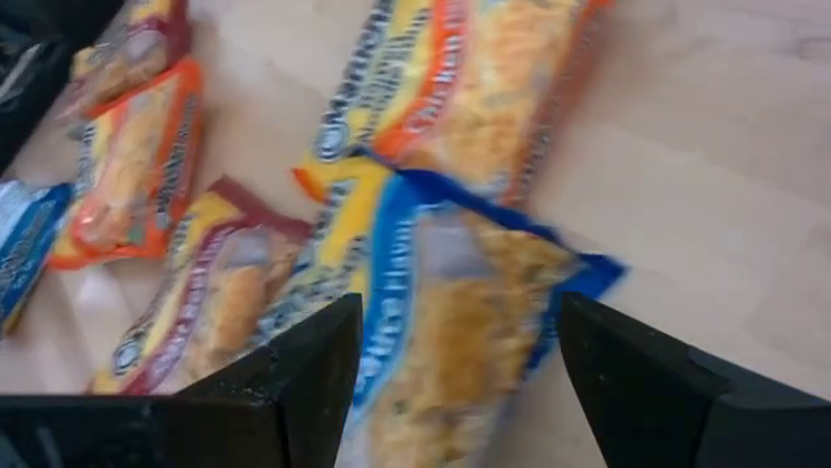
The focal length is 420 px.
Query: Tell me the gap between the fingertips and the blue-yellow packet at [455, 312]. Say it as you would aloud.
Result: two centimetres
